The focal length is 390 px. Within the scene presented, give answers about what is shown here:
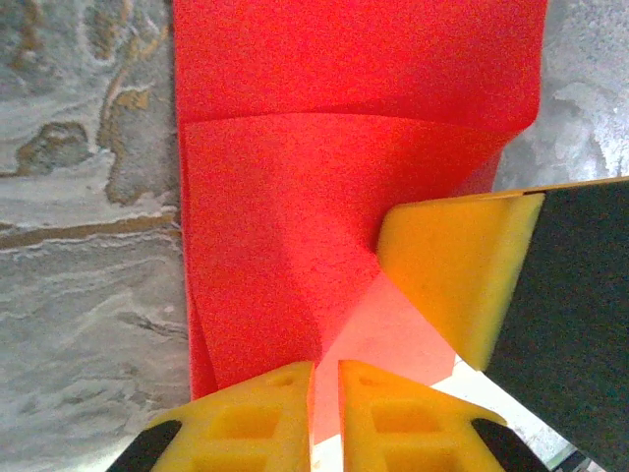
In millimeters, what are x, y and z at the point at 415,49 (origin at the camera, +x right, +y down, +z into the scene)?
(22, -42, 86)

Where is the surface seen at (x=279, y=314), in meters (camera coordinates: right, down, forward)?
(-0.009, 0.018, 0.092)

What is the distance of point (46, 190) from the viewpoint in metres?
0.058

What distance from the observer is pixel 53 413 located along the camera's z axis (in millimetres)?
71

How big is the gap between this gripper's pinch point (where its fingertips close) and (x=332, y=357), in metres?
0.017

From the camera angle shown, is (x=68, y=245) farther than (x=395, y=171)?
No

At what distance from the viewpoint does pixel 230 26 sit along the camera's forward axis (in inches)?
2.49

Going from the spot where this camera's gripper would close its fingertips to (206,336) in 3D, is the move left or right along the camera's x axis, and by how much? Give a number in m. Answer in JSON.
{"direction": "left", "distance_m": 0.026}

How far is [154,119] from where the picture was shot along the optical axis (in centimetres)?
6.2

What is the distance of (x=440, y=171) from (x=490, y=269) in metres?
0.041

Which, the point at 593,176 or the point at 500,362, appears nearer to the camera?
the point at 500,362

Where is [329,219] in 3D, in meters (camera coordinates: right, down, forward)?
(0.002, -0.004, 0.090)

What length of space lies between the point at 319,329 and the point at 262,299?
0.073 ft

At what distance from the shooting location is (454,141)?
0.101 m

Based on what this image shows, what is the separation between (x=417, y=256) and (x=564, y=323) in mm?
32

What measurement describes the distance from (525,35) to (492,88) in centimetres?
1.7

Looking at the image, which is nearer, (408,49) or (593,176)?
(408,49)

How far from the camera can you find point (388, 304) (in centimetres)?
11.5

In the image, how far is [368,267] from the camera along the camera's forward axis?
0.103 m

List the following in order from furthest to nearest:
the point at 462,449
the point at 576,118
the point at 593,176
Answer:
the point at 593,176, the point at 576,118, the point at 462,449

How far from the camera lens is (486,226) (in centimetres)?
7.2

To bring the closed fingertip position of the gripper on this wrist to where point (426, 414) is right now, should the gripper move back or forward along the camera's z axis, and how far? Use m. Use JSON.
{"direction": "back", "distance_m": 0.025}

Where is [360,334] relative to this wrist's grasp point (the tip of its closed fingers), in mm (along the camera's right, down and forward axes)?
(11, -6, 21)

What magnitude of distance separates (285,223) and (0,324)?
0.171 ft

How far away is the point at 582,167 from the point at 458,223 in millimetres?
116

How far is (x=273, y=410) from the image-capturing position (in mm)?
69

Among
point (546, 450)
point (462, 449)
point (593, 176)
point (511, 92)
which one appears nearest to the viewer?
point (462, 449)
